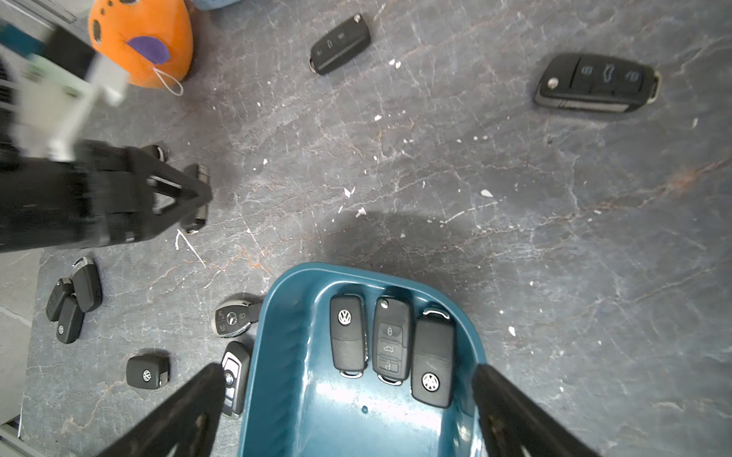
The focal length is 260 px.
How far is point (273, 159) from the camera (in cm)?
29.6
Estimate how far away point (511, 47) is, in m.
0.22
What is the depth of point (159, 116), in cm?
37.2
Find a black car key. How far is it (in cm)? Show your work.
Location: (347, 40)
Endpoints: (309, 65), (367, 26)
Size in the image = sqrt((367 - 309)^2 + (65 - 26)^2) = 70 px
Physical size: about 6.8 cm
Distance from the camera = focal length * physical size / size in the image = 260 * 6.8 / 70 = 25.3 cm
